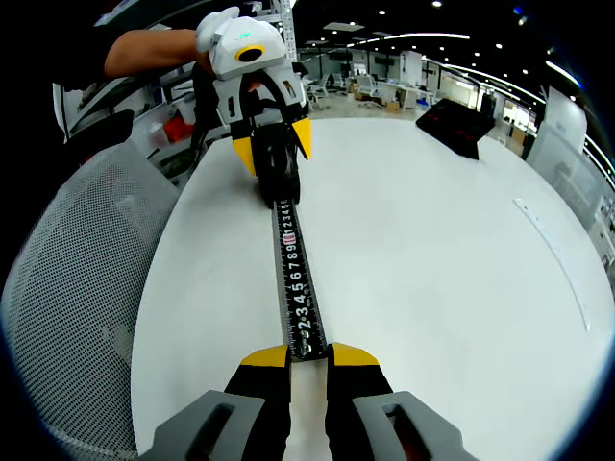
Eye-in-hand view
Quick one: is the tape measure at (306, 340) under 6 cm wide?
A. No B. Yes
B
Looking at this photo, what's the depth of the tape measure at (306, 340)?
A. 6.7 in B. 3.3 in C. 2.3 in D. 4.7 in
D
